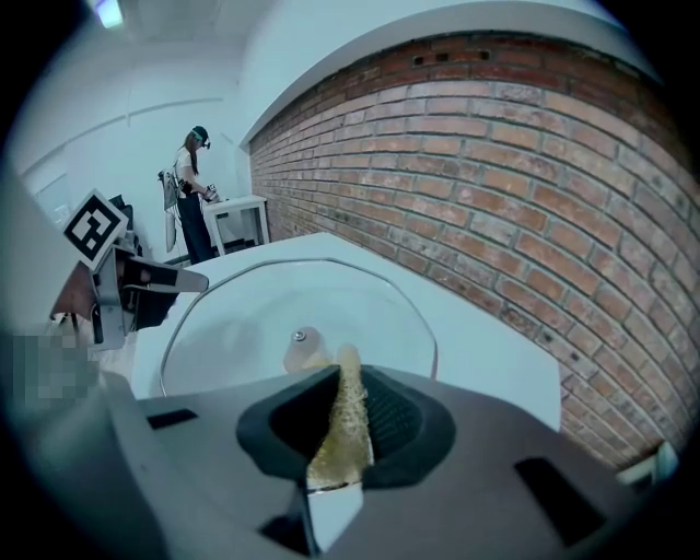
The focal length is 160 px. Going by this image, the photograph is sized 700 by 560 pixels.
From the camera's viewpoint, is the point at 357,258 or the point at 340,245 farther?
the point at 340,245

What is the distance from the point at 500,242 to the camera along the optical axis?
31.1 centimetres

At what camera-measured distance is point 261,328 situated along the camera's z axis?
0.244 metres

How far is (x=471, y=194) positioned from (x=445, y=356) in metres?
0.379

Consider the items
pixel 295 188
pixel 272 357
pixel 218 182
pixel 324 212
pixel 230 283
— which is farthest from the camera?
pixel 218 182

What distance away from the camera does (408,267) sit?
54.0 centimetres

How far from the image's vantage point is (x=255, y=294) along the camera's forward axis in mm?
306

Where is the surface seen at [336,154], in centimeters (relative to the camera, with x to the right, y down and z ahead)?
(-6.1, -55.6, 60.4)

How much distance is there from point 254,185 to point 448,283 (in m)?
2.270

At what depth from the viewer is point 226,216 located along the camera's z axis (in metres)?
1.344

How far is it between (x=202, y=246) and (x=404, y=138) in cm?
201.6

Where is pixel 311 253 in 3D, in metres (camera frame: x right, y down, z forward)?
(-0.115, -0.090, 0.469)

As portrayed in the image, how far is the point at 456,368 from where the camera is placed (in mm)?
200

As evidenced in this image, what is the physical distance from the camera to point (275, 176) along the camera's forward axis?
3.742 ft

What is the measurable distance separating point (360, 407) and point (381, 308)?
8.50 inches

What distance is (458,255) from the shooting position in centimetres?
40.3

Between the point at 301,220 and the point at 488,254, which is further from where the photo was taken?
the point at 301,220

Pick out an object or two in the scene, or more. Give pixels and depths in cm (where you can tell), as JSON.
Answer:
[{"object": "person", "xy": [191, 187]}, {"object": "knob", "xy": [300, 337], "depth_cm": 18.8}]
